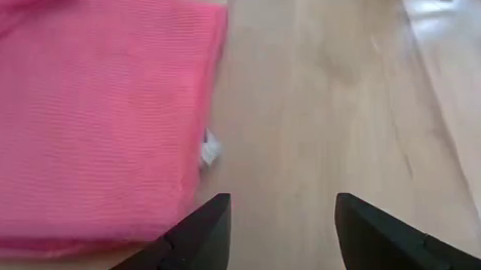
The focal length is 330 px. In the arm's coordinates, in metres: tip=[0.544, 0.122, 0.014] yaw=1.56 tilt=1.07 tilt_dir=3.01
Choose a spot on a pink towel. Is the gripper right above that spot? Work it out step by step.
Pink towel: pixel (73, 60)
Where the gripper would land: (273, 232)
Error right in the picture ≈ -0.092 m
Error up in the picture ≈ 0.068 m
Picture right, in the arm's axes = (cos(yaw), sin(yaw)) = (cos(1.56), sin(1.56)) = (0.011, 1.000)
Picture up, in the arm's axes = (-sin(yaw), cos(yaw)) = (-1.000, 0.011)
Move = error right × picture right + error up × picture up = -0.092 × (0.011, 1.000) + 0.068 × (-1.000, 0.011) = (-0.069, -0.091) m
Target = tip + move = (0.544, 0.122) + (-0.069, -0.091) = (0.475, 0.031) m
Distance to move = √((-0.069)² + (-0.091)²) = 0.114 m
Lined up (within 0.02 m)? 0.114 ≥ 0.02, so no
